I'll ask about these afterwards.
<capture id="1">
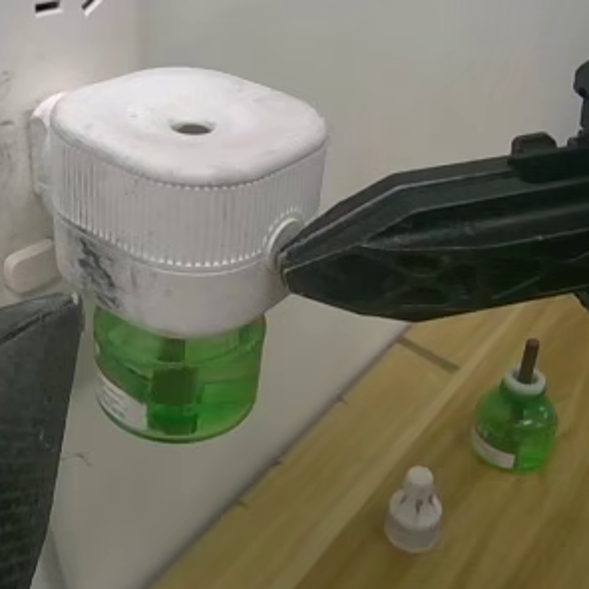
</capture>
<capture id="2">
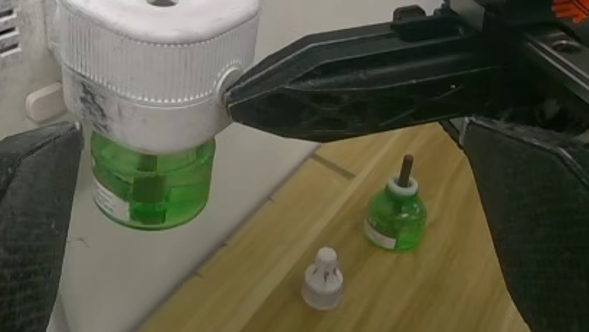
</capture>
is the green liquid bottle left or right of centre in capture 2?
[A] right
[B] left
[B]
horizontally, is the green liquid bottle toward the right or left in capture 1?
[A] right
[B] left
[B]
